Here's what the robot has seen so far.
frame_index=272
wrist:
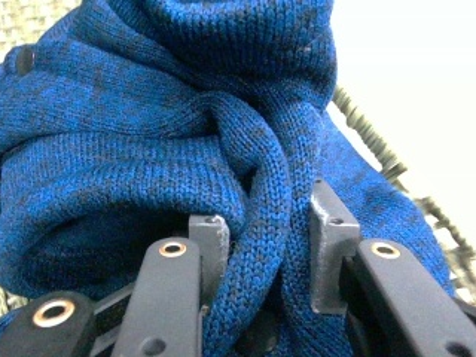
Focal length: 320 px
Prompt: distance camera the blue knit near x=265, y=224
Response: 8.1cm

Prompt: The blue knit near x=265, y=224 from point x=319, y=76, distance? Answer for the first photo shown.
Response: 4.8cm

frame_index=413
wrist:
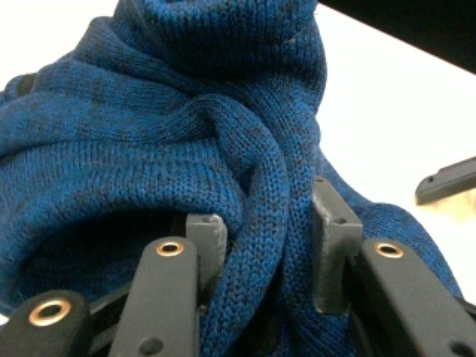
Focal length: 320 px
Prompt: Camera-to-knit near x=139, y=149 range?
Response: 9.3cm

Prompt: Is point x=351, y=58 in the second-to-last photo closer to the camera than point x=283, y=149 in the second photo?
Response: no

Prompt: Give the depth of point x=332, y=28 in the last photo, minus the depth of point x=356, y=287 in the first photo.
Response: 23.0cm

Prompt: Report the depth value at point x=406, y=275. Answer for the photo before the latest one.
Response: 6.4cm

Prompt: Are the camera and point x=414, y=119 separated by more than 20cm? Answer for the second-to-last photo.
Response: yes

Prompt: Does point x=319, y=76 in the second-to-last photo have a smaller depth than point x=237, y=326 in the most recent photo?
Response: no

